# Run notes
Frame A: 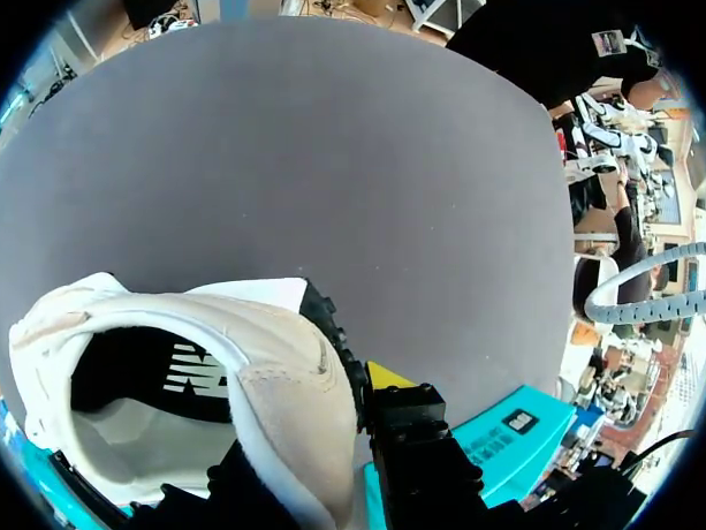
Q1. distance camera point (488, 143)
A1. 30.1 cm

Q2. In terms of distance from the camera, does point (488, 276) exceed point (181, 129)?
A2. yes

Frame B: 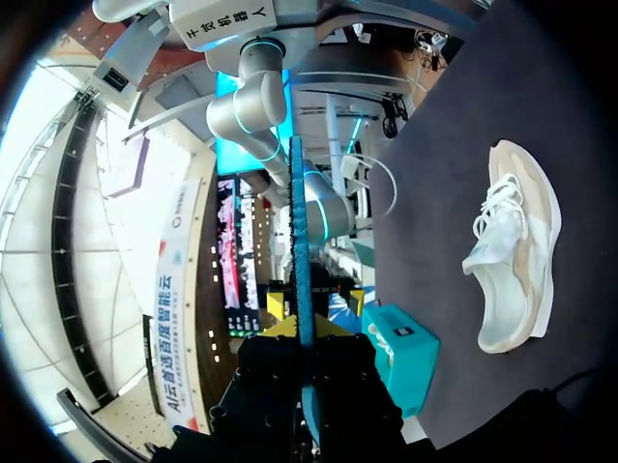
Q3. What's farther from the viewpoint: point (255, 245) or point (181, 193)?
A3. point (255, 245)

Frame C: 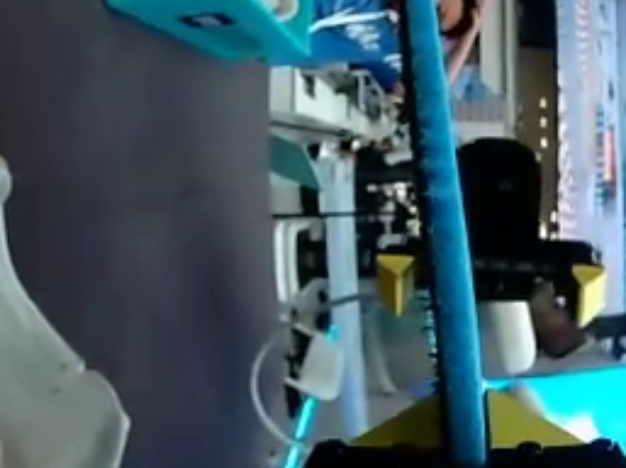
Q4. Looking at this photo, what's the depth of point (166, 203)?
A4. 60.5 cm

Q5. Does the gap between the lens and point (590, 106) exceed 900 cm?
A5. no

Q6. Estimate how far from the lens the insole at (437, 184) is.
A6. 8.6 cm

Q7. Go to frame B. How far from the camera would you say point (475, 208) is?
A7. 30.3 cm

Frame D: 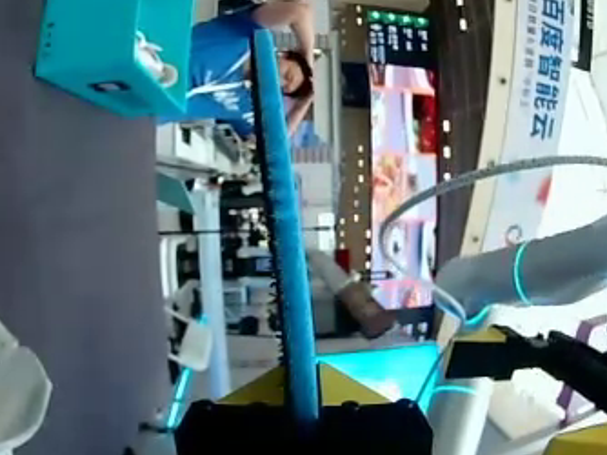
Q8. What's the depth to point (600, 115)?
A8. 434.9 cm

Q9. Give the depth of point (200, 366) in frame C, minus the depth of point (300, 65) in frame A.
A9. 47.2 cm

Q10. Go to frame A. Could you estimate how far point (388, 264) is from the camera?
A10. 25.2 cm

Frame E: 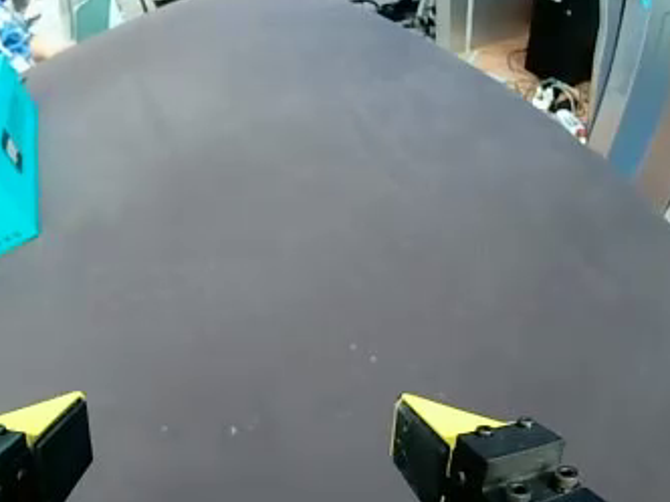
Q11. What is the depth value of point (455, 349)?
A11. 32.7 cm

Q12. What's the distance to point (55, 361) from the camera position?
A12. 32.1 cm

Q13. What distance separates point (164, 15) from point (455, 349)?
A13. 93.2 cm

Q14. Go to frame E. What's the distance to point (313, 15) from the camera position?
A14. 72.5 cm

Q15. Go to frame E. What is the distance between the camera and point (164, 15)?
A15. 82.5 cm

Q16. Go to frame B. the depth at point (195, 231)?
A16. 488.0 cm

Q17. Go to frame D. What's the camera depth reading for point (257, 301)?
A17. 541.1 cm

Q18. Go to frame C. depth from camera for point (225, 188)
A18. 81.2 cm

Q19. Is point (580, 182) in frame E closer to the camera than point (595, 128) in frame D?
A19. yes

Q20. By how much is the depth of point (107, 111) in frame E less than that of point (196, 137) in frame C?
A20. 11.7 cm

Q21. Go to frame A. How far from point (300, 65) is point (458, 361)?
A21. 42.9 cm

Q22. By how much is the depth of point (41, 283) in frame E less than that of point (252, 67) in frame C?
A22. 53.7 cm

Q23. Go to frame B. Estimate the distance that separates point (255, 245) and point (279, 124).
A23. 640.2 cm

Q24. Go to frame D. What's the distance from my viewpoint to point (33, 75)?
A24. 35.8 cm

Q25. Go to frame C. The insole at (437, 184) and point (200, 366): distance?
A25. 65.0 cm

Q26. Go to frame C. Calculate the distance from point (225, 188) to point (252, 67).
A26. 25.2 cm

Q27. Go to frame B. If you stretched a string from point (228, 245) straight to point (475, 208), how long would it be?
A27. 655.7 cm

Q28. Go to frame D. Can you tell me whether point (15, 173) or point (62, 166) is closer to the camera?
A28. point (15, 173)

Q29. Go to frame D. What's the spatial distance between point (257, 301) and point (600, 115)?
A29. 591.3 cm

